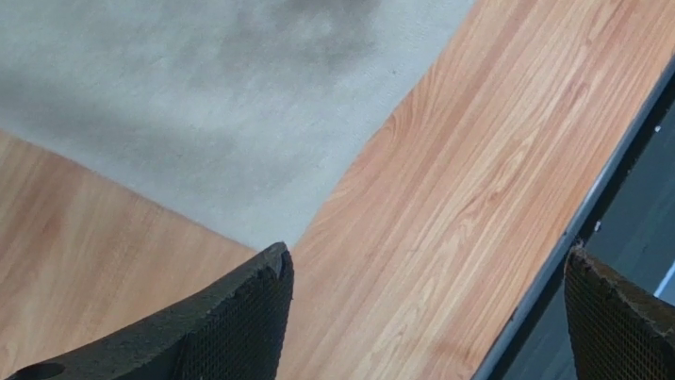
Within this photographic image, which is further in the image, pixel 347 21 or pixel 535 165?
pixel 535 165

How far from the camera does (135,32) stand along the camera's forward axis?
199 mm

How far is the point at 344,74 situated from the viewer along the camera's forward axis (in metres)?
0.24

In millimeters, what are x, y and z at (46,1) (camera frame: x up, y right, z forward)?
(53, -81, 185)

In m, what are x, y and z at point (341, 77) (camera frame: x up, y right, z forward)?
(0.044, 0.003, 0.240)

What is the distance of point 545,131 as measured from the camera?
12.17 inches

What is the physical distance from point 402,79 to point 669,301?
1.130 ft

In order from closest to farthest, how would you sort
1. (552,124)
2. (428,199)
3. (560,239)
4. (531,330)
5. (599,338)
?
1. (599,338)
2. (428,199)
3. (552,124)
4. (560,239)
5. (531,330)

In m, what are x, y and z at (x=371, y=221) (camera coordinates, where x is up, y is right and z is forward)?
(-0.014, 0.017, 0.280)

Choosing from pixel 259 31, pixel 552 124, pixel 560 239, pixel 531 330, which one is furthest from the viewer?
pixel 531 330

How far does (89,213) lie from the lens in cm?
21.8

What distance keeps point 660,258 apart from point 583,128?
16.6 centimetres

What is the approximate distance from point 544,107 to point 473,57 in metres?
0.06

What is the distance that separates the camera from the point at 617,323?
100 mm

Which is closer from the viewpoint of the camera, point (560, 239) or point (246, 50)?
point (246, 50)

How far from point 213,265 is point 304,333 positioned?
0.06 meters

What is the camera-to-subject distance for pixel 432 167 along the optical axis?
0.28m

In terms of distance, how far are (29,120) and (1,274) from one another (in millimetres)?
53

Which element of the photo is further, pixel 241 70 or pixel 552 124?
pixel 552 124

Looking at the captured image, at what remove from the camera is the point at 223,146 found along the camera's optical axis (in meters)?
0.23

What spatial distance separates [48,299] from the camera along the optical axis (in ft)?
0.74

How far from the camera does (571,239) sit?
36.4cm

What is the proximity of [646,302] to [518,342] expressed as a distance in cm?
30.0
